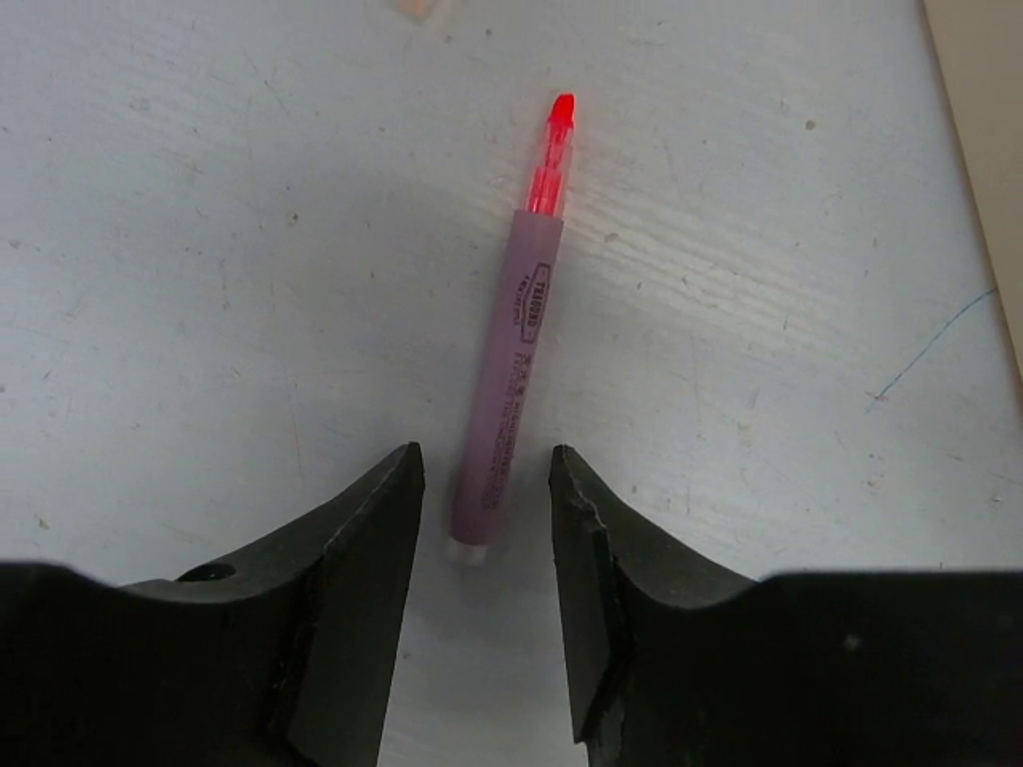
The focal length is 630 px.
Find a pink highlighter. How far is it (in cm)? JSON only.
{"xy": [531, 254], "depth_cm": 13.6}
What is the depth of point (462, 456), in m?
0.149
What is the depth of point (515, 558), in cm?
15.4
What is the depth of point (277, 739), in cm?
6.6
